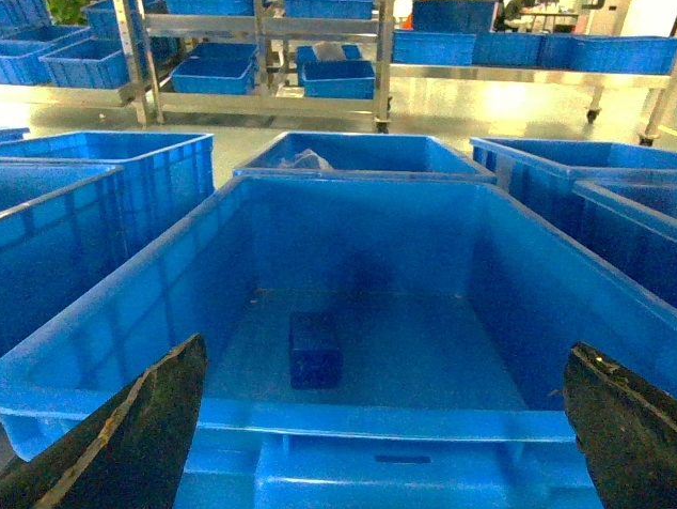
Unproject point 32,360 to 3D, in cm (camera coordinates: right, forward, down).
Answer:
(-12.5, 17.7, 4.4)

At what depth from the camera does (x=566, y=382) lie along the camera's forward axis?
9.8 centimetres

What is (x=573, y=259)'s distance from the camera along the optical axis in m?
0.313

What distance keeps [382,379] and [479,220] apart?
0.759 ft

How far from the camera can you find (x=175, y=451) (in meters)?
0.087

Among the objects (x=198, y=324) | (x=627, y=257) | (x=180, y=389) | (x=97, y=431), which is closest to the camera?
(x=97, y=431)

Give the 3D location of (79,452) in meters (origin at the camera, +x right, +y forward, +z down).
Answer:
(-0.040, 0.066, 0.031)

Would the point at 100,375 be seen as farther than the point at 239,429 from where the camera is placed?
Yes

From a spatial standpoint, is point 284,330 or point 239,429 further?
point 284,330

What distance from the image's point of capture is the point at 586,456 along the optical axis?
0.294 ft

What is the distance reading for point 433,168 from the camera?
897mm

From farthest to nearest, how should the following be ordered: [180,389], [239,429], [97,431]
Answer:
[239,429], [180,389], [97,431]

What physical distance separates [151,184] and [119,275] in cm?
49.3

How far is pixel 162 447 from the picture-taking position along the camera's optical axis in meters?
0.083

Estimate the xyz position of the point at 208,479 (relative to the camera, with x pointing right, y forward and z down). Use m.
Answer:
(-0.050, 0.164, 0.087)

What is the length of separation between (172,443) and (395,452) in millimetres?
88

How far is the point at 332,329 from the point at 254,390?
0.092 m

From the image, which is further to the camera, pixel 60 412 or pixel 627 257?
pixel 627 257

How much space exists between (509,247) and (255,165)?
38.0 cm

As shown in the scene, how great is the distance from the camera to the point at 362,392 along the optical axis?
40.3 cm

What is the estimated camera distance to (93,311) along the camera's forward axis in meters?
0.217

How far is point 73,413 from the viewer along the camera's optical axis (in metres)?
0.151

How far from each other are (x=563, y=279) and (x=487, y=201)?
19.5 cm
